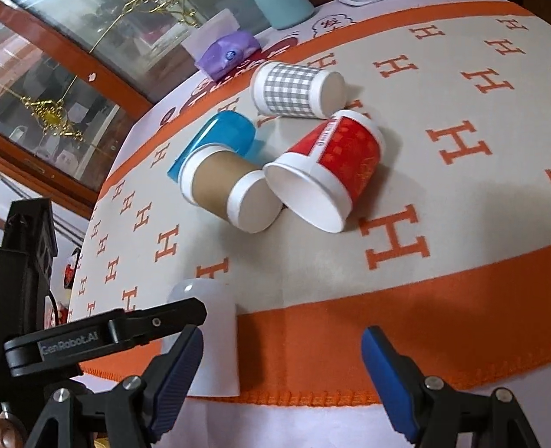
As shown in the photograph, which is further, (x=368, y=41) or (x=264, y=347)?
(x=368, y=41)

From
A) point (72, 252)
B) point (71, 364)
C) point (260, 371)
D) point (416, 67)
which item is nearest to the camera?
point (71, 364)

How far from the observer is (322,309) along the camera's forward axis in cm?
18.3

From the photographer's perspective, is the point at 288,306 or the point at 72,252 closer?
the point at 288,306

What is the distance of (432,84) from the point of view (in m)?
0.222

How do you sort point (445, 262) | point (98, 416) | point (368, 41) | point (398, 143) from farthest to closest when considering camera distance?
1. point (368, 41)
2. point (398, 143)
3. point (445, 262)
4. point (98, 416)

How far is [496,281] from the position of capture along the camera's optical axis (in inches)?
4.90

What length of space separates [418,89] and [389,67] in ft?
0.206

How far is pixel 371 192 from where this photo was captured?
0.674 ft

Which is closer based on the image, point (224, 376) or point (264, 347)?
point (224, 376)

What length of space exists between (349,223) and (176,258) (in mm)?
208

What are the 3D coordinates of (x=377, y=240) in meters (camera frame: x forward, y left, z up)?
(0.184, -0.075, -0.011)

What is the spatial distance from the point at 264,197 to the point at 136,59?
803 mm

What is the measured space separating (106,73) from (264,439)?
3.261 feet

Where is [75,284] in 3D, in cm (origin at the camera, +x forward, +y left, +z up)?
(52.5, 51.3, -13.3)

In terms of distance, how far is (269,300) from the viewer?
211mm

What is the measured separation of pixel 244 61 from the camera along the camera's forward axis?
0.513 m

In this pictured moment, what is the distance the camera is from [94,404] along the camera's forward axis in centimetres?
5.8

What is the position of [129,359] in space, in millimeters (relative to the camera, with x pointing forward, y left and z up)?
(280, 196, -171)

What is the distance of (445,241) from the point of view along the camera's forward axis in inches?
6.15

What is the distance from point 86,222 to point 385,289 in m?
1.658

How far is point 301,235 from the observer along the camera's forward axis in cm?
22.3

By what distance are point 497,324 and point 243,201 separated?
202 millimetres
